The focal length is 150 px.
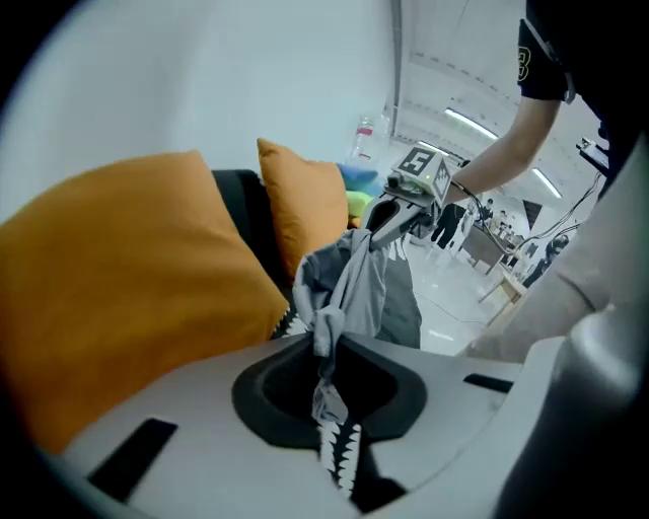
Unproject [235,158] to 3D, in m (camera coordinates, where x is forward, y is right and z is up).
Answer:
(0.375, -0.265, 0.295)

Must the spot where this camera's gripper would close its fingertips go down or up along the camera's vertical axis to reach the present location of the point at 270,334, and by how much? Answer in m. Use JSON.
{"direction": "down", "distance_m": 0.103}

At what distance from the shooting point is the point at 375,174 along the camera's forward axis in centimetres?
84.7

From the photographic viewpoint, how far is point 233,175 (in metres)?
0.357

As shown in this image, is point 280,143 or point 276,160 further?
point 280,143

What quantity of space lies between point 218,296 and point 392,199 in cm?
32.2

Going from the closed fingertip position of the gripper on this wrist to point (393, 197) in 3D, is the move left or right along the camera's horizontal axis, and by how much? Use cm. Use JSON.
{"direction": "right", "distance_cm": 11.4}

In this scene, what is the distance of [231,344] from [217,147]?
0.460 m

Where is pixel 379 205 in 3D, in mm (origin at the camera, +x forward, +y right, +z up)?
(259, 100, 93)

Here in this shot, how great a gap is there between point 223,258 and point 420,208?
32.2 cm

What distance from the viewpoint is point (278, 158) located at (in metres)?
0.341

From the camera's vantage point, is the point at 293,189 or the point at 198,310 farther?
the point at 293,189

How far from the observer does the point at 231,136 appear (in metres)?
0.325

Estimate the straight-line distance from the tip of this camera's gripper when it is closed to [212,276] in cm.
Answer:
19.1

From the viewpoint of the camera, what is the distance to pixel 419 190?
0.216m

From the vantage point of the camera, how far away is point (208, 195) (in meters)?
0.225

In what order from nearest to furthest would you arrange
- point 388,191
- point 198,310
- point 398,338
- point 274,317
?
point 198,310, point 388,191, point 274,317, point 398,338

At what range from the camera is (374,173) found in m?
0.838

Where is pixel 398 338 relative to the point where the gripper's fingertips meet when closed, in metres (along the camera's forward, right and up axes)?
(0.249, 0.189, -0.165)

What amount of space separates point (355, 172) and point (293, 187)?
2.011ft

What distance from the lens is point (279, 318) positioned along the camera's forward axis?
324mm

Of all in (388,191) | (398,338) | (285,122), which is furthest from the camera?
(285,122)

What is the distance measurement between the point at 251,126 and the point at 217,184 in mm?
239

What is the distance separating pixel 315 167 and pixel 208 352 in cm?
62.0

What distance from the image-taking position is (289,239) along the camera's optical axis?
41.2 centimetres

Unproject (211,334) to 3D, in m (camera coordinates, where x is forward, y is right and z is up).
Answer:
(0.169, -0.154, -0.106)
